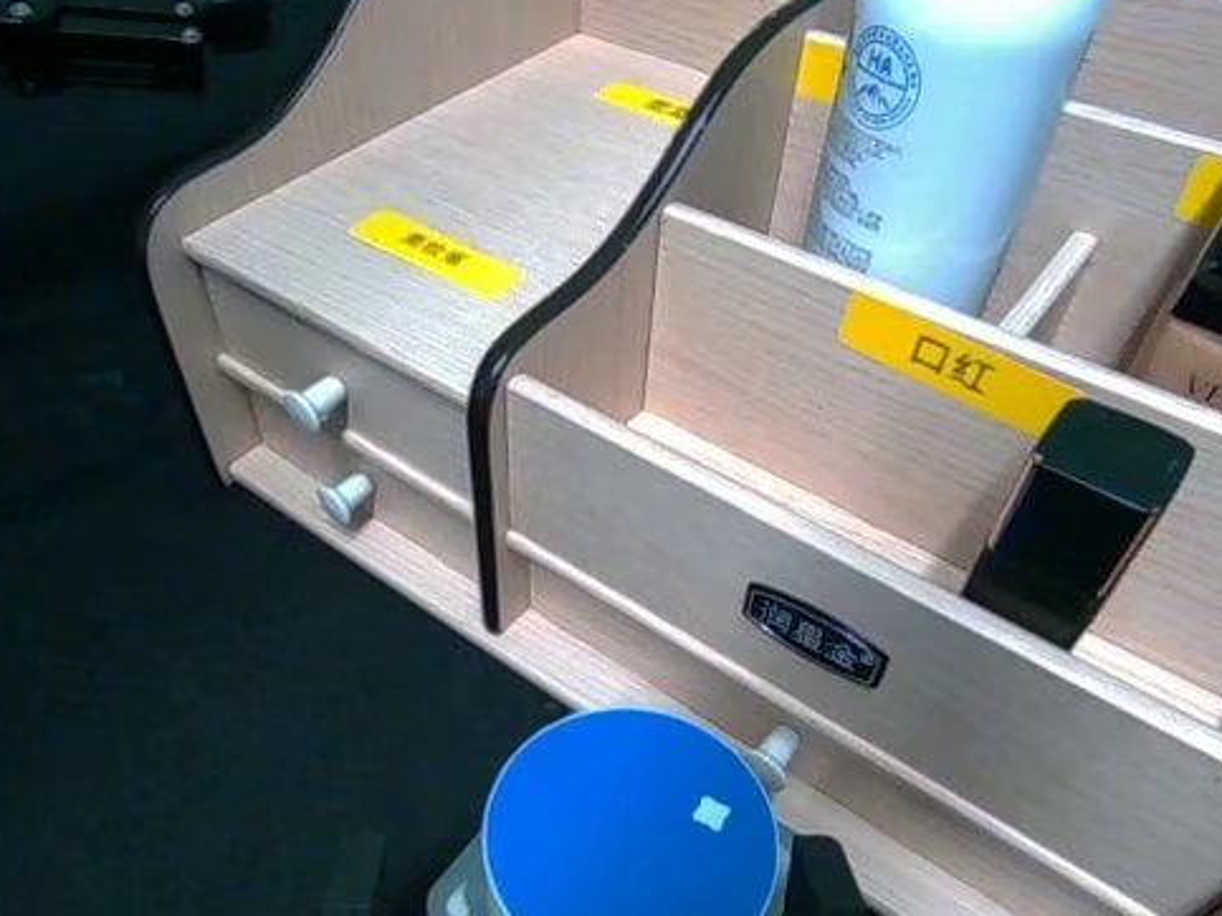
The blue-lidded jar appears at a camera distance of 17.7 centimeters.
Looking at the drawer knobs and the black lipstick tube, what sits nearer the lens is the black lipstick tube.
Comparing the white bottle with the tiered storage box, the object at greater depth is the tiered storage box.
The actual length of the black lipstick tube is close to 3.7 centimeters.
